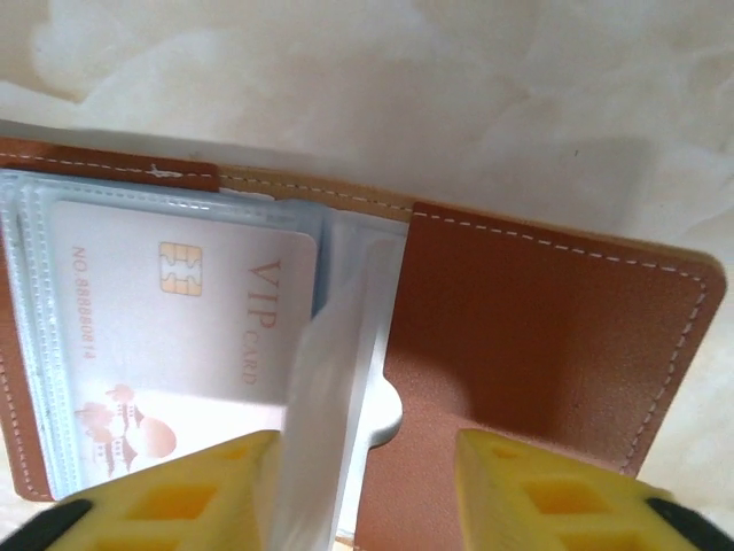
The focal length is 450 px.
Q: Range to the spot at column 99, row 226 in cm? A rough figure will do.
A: 10 cm
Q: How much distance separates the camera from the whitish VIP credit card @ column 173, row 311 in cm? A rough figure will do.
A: 10 cm
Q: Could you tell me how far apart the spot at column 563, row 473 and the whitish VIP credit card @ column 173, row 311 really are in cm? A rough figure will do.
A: 9 cm
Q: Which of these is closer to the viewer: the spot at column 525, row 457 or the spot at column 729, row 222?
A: The spot at column 525, row 457
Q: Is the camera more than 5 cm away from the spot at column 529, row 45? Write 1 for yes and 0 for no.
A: 1
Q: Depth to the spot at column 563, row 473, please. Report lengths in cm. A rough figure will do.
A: 7 cm
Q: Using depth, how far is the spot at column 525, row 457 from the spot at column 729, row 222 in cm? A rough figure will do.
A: 8 cm
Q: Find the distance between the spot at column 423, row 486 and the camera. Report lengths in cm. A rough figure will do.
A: 12 cm
